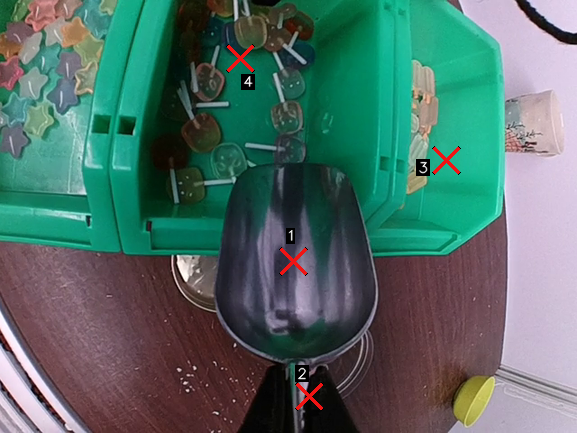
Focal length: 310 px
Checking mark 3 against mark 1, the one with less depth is mark 1.
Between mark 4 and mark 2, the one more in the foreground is mark 2.
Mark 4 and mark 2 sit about nineteen centimetres from each other.
